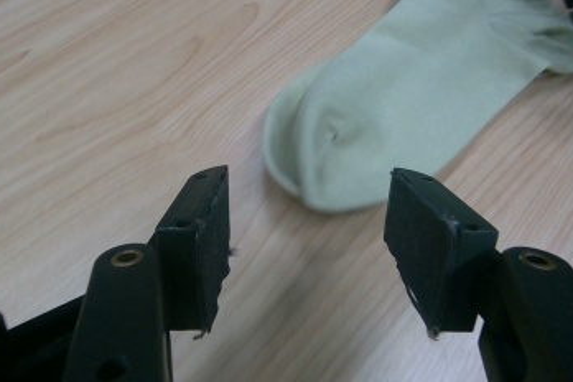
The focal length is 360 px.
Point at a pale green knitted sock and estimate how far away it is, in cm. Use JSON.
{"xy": [384, 111], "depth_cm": 17.1}
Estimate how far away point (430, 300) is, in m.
0.082
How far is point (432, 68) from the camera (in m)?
0.184
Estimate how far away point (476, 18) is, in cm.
19.5
